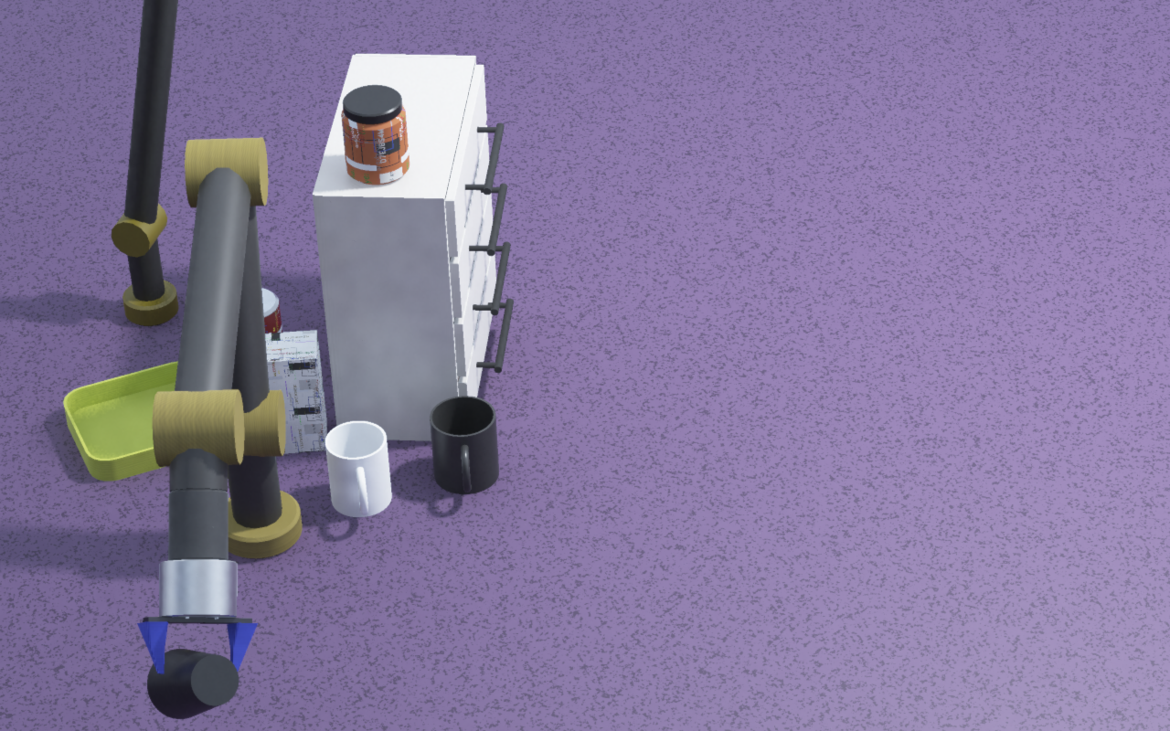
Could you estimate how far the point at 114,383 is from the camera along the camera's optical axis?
12.483ft

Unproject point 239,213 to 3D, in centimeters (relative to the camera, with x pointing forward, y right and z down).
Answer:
(328.7, -40.8, -18.0)

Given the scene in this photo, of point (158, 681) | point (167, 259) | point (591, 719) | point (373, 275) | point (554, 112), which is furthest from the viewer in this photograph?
point (554, 112)

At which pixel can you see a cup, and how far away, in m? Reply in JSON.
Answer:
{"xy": [191, 683], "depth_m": 2.969}

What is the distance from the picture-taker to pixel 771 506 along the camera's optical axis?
3601mm

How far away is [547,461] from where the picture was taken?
3.69m

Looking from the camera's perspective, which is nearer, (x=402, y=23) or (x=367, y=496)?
(x=367, y=496)

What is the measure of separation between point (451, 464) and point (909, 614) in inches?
24.75

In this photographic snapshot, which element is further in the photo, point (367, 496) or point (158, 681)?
point (367, 496)

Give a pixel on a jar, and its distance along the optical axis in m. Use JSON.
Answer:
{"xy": [375, 134], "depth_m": 3.468}

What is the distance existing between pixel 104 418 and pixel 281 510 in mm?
361

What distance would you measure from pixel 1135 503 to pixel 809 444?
433mm

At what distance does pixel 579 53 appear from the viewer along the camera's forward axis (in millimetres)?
4525

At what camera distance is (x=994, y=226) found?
4097 millimetres

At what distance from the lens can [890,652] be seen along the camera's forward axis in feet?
11.08

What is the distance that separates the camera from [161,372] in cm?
382.7

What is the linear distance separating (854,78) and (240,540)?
142.9 centimetres

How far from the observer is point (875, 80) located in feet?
14.54

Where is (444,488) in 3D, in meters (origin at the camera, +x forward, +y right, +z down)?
(3.646, -0.184, 0.161)
